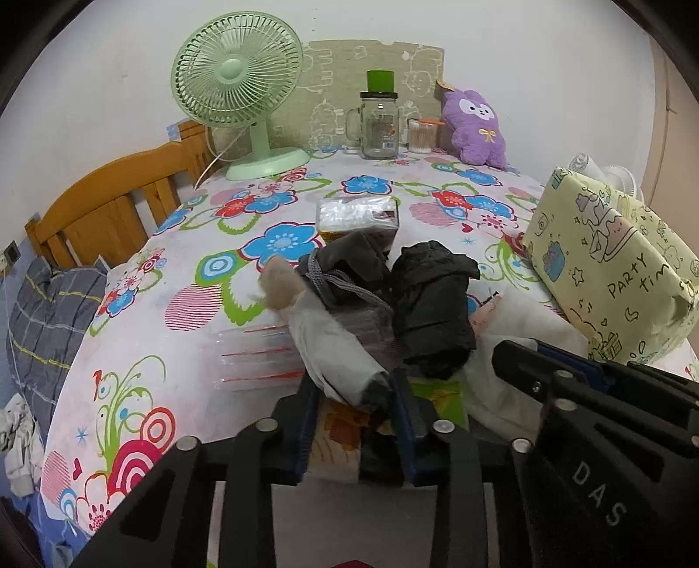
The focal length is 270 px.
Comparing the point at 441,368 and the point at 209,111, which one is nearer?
the point at 441,368

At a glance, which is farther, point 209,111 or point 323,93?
point 323,93

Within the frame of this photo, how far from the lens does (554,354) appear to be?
0.329 feet

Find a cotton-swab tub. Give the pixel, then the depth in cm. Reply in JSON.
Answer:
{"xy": [421, 135], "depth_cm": 48.8}

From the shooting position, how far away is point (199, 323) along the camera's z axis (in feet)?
0.598

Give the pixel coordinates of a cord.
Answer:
(316, 274)

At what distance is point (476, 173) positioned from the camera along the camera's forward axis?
1.394 feet

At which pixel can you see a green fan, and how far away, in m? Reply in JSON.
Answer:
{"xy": [238, 87], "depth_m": 0.276}

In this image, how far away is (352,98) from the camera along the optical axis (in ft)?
1.585

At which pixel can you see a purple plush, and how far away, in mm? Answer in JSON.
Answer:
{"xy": [476, 126], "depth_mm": 433}

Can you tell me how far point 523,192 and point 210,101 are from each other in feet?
1.761

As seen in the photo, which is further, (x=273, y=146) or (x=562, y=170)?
(x=273, y=146)

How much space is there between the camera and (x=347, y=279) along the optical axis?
15.5 cm

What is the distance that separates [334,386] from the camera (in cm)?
9.9

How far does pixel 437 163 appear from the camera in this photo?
45.9cm

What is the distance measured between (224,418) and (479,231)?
11.38 inches

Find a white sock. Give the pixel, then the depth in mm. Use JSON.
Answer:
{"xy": [332, 345], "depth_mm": 105}

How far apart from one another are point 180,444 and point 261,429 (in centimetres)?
2.7

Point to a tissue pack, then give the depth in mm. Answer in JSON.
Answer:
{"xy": [358, 214], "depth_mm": 157}

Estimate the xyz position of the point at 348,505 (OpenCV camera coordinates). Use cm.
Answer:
(-0.2, 9.2, 9.9)

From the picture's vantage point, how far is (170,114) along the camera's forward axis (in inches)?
16.28

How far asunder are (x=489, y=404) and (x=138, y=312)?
0.283 m

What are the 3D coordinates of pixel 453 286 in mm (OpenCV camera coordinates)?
(55, -10, 140)
